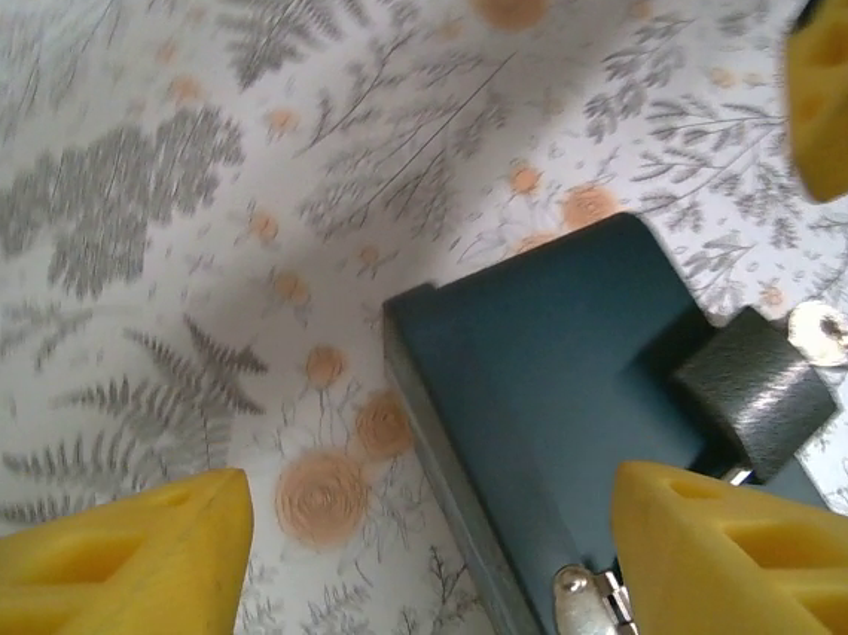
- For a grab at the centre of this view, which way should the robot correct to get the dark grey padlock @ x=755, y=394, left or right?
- Right
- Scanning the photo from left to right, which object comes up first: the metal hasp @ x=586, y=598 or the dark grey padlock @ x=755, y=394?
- The metal hasp
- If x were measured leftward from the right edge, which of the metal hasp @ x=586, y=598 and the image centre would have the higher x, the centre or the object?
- The centre
